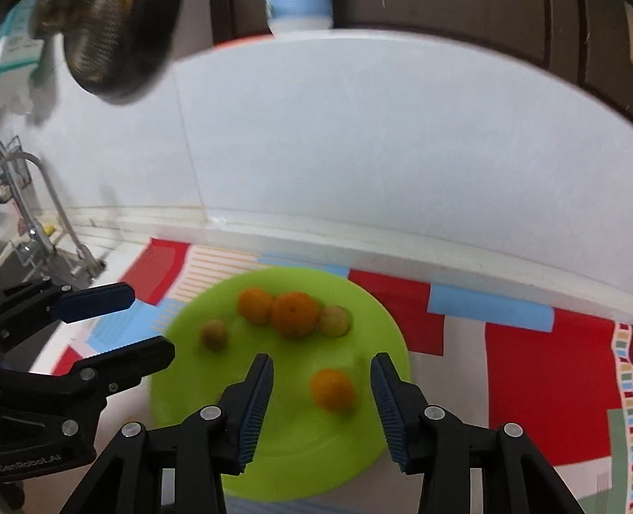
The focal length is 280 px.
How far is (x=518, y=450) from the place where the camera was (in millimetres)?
45

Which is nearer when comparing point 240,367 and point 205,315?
point 240,367

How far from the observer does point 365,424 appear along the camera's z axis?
167 millimetres

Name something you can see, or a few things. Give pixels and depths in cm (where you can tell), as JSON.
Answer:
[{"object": "small orange", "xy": [331, 389], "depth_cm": 17.5}, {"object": "faucet", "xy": [65, 218]}, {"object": "mat", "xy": [543, 372], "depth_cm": 18.5}, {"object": "lime-green plate", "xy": [309, 444], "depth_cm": 16.3}]

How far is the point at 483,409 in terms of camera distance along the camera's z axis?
0.574ft

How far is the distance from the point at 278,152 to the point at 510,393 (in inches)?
12.17

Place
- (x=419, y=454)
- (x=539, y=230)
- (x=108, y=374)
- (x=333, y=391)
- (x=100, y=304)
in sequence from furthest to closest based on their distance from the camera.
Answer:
(x=539, y=230) → (x=333, y=391) → (x=100, y=304) → (x=108, y=374) → (x=419, y=454)

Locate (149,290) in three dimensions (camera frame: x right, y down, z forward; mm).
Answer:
(-206, 37, 297)

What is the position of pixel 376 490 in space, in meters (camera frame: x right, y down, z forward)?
(0.041, 0.159, 0.137)

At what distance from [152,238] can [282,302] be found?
0.835ft

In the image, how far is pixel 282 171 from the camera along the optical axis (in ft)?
0.861

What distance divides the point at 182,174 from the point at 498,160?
331mm

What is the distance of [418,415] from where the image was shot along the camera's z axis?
69 mm

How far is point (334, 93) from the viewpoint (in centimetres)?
19.9

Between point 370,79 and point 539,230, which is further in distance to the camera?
point 539,230

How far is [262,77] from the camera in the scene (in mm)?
204

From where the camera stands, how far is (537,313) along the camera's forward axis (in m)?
0.225

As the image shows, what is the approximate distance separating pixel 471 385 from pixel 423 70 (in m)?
0.260
